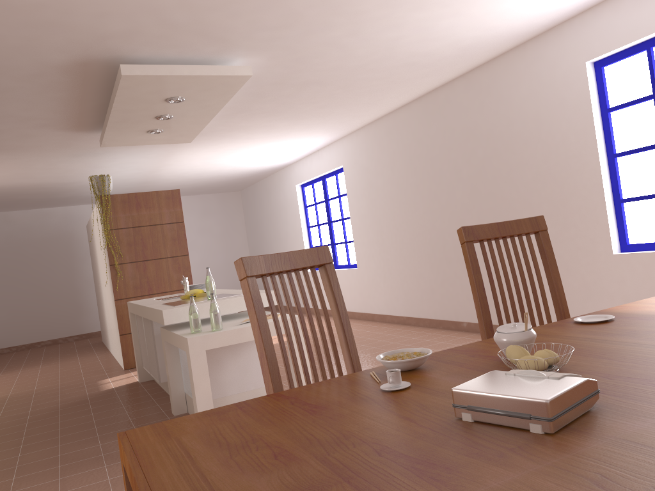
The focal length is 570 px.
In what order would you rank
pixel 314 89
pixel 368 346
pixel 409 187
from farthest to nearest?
pixel 409 187, pixel 368 346, pixel 314 89

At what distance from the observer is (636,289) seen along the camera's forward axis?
13.3 ft

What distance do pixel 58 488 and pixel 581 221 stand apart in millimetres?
3944

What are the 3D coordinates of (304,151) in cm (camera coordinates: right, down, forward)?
(-34, -138, 829)

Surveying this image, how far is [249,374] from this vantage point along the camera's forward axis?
3.93 metres

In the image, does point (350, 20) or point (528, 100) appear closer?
point (350, 20)

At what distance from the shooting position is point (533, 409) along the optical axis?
0.84 m

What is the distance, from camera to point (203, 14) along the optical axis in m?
3.30

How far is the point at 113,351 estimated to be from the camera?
7.62 m

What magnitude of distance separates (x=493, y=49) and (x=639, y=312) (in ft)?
11.9

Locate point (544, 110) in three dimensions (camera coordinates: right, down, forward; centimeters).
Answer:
(175, -109, 458)

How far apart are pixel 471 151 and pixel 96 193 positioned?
163 inches

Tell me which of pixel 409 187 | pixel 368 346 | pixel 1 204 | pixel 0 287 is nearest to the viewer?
pixel 368 346

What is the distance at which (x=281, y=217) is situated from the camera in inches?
397

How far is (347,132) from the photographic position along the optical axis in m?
7.33

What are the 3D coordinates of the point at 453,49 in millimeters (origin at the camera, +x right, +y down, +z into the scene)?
(1022, -1586, 4588)

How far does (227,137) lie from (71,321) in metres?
5.90

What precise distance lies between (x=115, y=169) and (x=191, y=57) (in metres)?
4.14

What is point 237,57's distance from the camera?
4069 mm

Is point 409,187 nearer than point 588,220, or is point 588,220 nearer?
point 588,220

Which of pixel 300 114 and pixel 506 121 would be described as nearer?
pixel 506 121

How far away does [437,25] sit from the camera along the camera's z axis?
3995 millimetres

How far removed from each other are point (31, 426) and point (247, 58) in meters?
3.28
